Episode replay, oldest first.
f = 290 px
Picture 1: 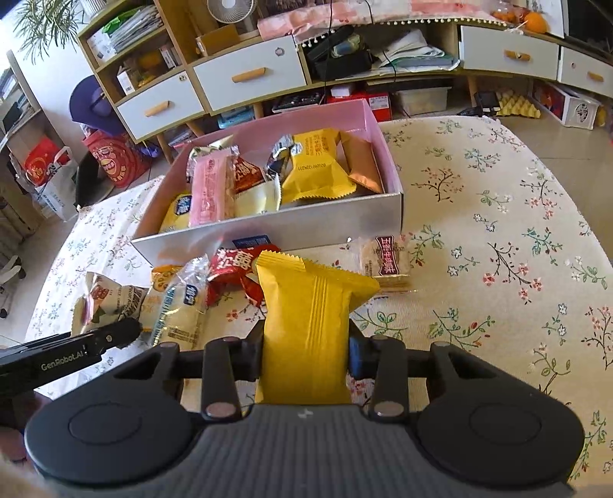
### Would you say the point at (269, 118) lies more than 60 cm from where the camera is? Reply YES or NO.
NO

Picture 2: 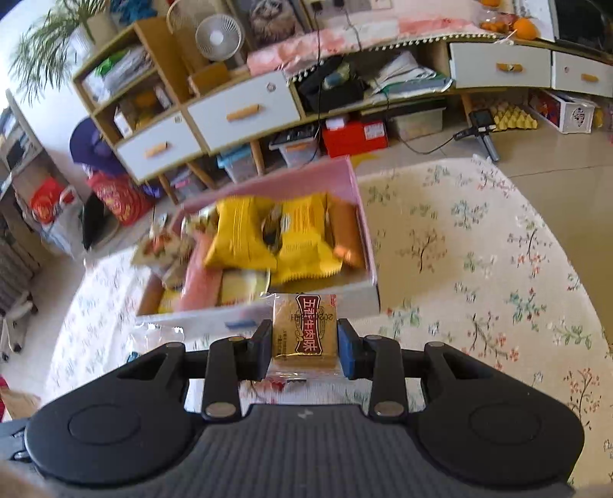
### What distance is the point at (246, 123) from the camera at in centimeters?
Around 90.9 cm

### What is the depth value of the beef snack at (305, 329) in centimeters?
Around 12.8 cm

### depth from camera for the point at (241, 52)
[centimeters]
Around 85.0 cm

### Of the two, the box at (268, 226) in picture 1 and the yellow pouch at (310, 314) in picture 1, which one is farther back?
The box

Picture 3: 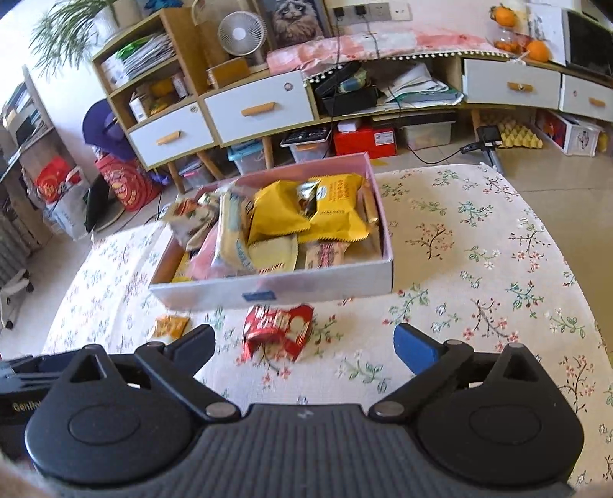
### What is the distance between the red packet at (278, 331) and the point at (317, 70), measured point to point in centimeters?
Around 88.2 cm

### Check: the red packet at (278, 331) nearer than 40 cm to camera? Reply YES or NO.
YES

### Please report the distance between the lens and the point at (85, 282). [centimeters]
Around 41.6 cm

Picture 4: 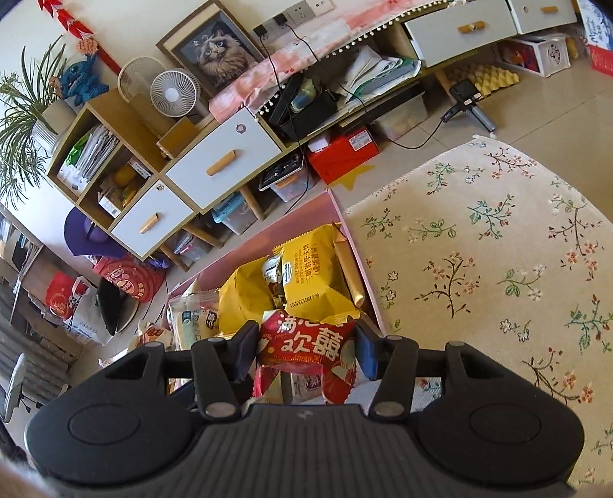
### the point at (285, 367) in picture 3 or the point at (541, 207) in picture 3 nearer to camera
The point at (285, 367) in picture 3

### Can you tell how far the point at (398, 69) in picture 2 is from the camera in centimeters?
Around 77.1 cm

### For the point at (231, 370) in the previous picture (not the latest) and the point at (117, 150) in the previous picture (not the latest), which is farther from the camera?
The point at (117, 150) in the previous picture (not the latest)

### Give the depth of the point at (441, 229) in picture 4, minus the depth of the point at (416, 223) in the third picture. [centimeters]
-8.0 cm

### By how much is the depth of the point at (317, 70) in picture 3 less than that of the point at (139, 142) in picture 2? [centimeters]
14.7 cm

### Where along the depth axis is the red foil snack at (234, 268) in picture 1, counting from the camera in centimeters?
Around 20.4 cm

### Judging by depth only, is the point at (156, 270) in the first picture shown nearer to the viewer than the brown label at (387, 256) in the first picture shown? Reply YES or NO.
NO

